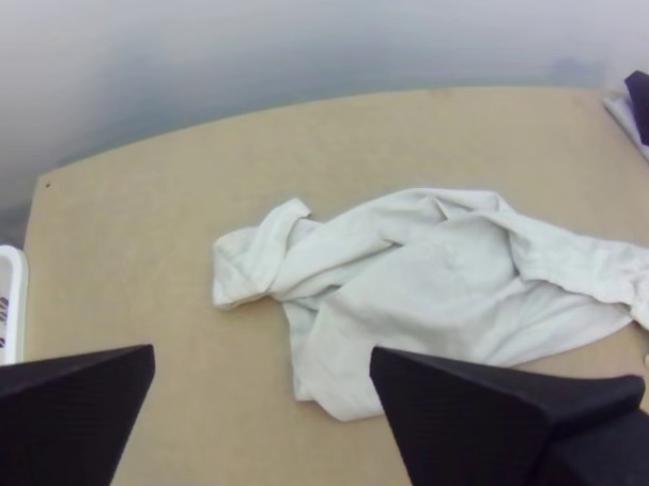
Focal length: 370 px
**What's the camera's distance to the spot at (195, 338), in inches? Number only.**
12.0

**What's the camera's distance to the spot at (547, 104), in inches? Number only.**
20.0

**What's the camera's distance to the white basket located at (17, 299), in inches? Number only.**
11.8

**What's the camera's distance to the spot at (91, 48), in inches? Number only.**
15.7

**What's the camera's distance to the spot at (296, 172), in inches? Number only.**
15.9

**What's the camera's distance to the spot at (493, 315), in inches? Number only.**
11.0

